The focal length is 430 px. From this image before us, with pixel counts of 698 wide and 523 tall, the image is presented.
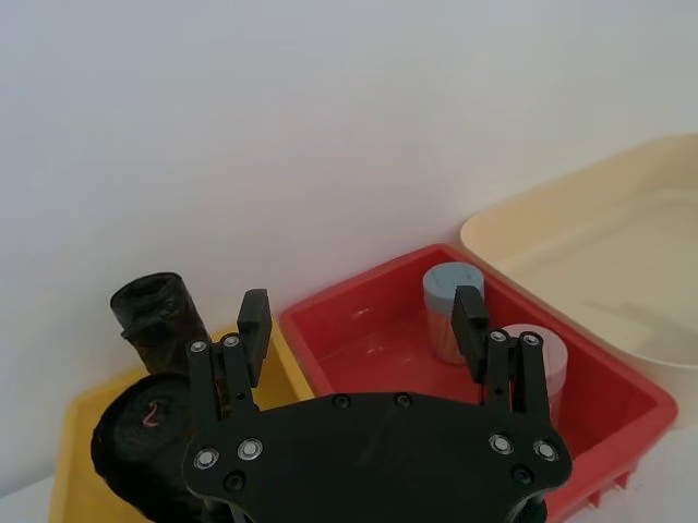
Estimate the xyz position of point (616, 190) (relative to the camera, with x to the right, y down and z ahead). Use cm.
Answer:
(34.1, -9.2, 54.0)

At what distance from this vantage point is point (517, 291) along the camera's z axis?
0.36 metres

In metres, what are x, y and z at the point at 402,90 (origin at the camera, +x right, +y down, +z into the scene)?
(0.047, -0.146, 0.364)

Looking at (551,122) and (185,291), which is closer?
(185,291)

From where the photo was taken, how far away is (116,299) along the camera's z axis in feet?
0.96

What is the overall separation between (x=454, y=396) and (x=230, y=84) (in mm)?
305

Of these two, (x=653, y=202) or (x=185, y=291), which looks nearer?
(x=185, y=291)

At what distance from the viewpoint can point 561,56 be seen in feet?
1.38

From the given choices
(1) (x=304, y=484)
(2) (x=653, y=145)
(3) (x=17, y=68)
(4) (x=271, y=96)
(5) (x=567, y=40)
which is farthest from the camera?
(2) (x=653, y=145)

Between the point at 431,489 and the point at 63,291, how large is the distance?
12.78 inches

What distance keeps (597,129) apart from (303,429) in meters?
0.52

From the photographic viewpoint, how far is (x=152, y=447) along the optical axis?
0.18 meters

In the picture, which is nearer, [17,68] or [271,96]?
[17,68]

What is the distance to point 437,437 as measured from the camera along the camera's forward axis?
0.348 ft

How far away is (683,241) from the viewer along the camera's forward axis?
507 mm

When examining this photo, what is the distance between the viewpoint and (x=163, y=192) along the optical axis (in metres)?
0.31

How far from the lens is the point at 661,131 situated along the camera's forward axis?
526 mm

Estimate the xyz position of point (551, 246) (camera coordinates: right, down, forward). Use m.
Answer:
(0.247, -0.019, 0.519)

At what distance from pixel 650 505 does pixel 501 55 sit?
1.219ft

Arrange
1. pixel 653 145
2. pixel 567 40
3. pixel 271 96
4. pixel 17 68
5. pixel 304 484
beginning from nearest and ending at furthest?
pixel 304 484 → pixel 17 68 → pixel 271 96 → pixel 567 40 → pixel 653 145

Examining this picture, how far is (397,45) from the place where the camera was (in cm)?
34.5

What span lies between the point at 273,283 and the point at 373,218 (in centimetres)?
11.1

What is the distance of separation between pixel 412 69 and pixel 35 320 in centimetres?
35.9
